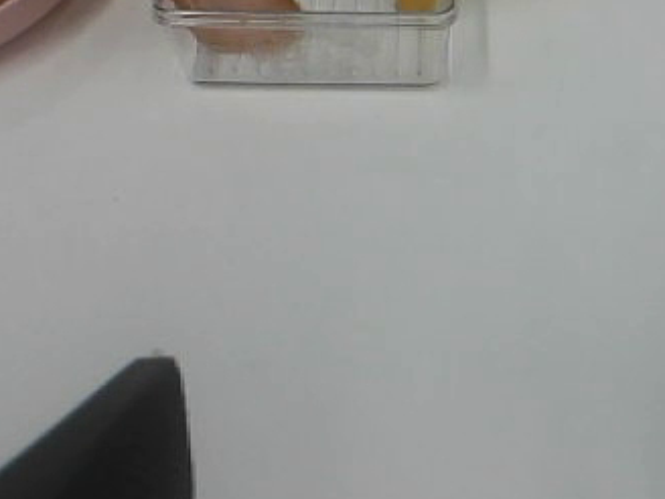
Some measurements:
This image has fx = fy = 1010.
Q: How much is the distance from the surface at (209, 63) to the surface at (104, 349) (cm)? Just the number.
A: 14.1
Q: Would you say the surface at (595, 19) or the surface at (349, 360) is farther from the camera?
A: surface at (595, 19)
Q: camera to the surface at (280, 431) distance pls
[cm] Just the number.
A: 37.4
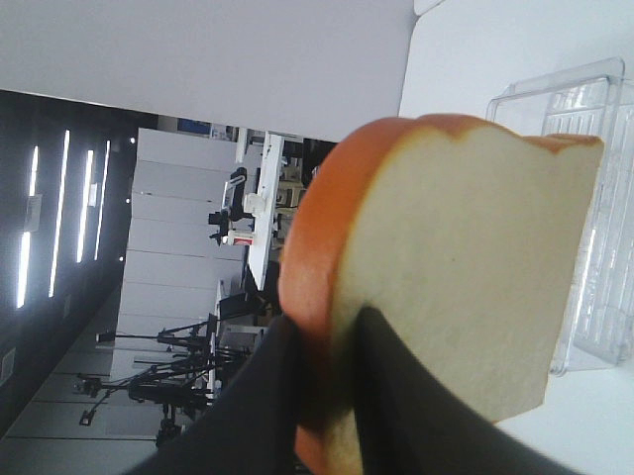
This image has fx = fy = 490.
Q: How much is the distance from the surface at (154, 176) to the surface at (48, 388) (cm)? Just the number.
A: 226.7
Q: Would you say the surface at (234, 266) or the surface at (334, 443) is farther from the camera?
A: surface at (234, 266)
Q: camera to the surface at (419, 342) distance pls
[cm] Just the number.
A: 12.2
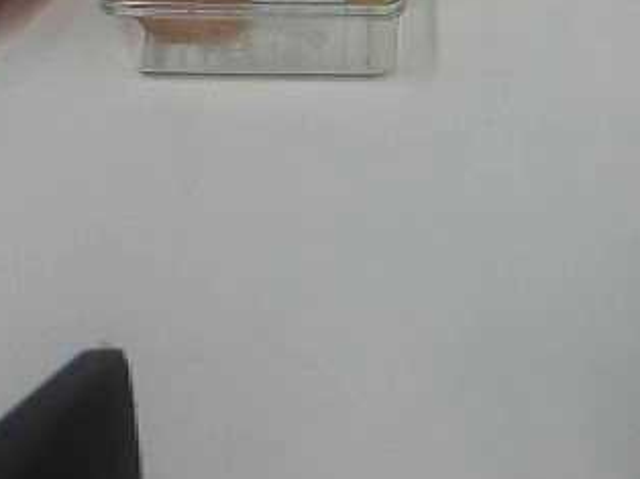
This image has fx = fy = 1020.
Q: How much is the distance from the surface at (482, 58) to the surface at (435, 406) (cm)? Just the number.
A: 17.9
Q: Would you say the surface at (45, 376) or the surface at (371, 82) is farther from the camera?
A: surface at (371, 82)
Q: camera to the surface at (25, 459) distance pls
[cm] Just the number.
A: 9.4
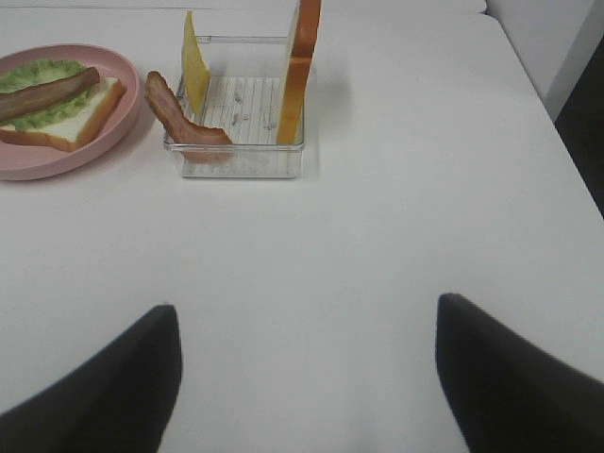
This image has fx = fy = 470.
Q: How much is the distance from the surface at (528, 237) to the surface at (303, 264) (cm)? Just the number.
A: 20.5
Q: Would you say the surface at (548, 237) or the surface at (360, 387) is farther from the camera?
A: surface at (548, 237)
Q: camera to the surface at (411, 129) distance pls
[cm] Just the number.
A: 52.1
